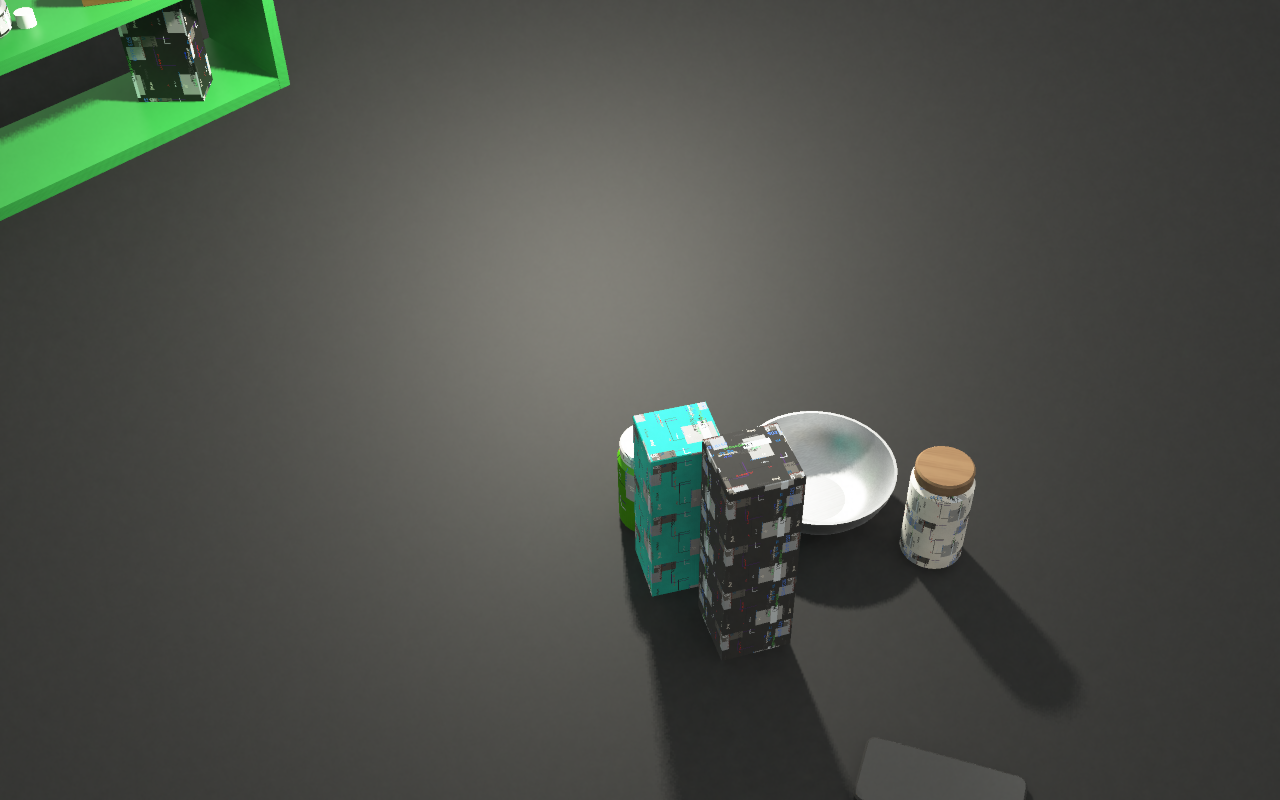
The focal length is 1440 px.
Measured point to point, the box at <669, 494> and the jar at <938, 507> are 0.26 metres apart.
Measured point to point, the bowl at <839, 469> and the spot at <225, 17> are 1.21 metres apart.
Measured point to point, the spot at <849, 170> and the spot at <750, 154> are 0.14 metres apart.
Measured point to point, the spot at <823, 255> and the spot at <850, 716> are 0.69 metres apart.
Measured point to point, the spot at <839, 507> and the spot at <768, 794> are 0.35 metres apart.
Checking the bowl at <839, 469> against the spot at <750, 154>, the one with less depth is the bowl at <839, 469>.
